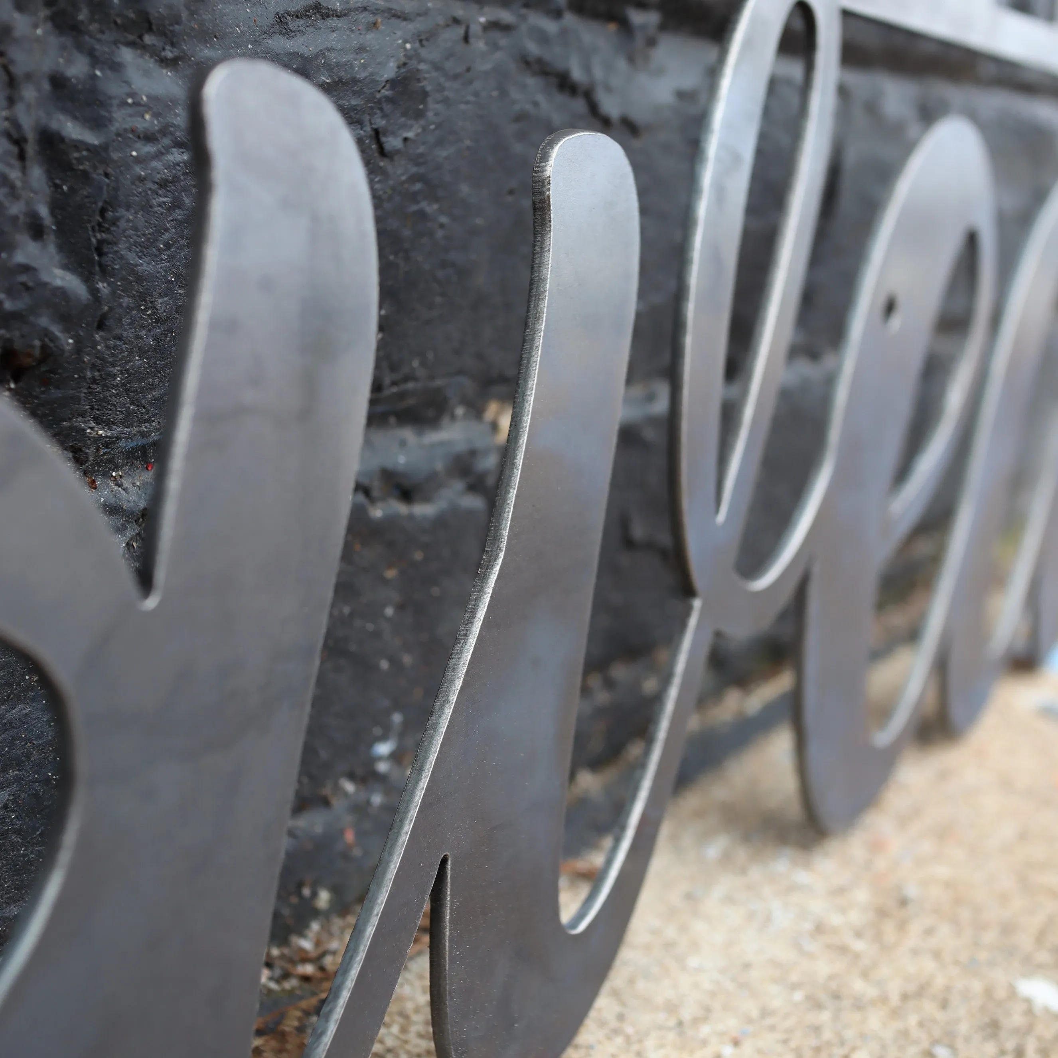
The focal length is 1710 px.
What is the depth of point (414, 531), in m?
0.428
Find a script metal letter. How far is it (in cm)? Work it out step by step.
Pixel: (870, 461)
Edge pixels: (822, 826), (949, 117)
Span in pixels = sqrt((949 - 822)^2 + (826 - 117)^2) = 720 px
Actual span: about 20.0 cm
Depth = focal length * actual span / span in pixels = 1710 * 20.0 / 720 = 47.5 cm
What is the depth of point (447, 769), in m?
0.348
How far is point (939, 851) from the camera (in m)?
0.502
